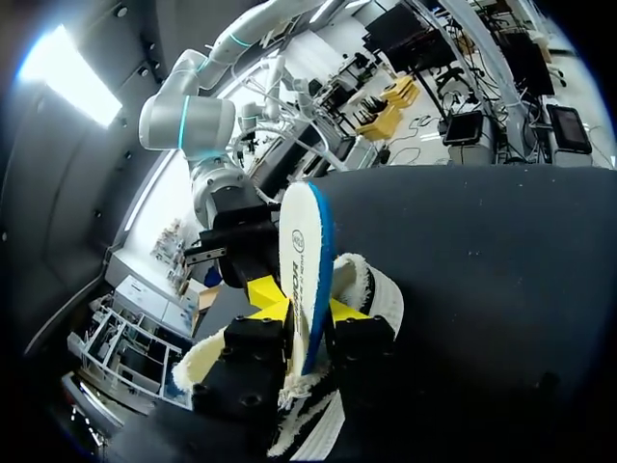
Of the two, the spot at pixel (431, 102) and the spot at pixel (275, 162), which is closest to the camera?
Going with the spot at pixel (275, 162).
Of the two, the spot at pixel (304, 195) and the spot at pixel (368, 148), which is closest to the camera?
Going with the spot at pixel (304, 195).
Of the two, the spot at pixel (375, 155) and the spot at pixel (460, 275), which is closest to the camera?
Going with the spot at pixel (460, 275).
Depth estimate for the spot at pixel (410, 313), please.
The depth is 0.13m.
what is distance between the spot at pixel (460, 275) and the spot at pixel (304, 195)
0.13m
